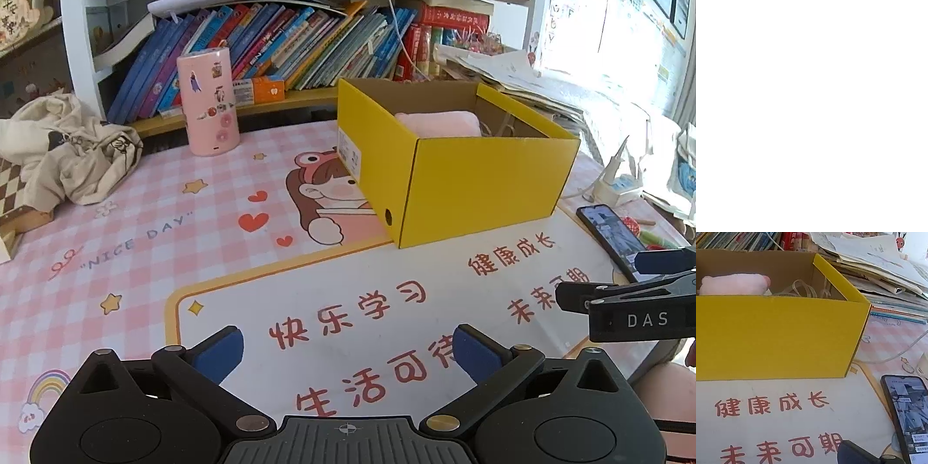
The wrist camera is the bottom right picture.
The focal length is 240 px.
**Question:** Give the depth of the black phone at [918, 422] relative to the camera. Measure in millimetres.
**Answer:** Roughly 290 mm.

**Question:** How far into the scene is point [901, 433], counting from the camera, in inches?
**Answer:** Roughly 10.8 in.

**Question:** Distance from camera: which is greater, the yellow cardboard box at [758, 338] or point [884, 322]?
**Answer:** Point [884, 322].

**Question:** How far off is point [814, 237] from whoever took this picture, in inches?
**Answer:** Roughly 19.8 in.

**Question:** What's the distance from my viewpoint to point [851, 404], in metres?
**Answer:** Roughly 0.308 m.

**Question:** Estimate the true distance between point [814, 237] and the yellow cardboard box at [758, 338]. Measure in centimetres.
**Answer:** Roughly 34.4 cm.

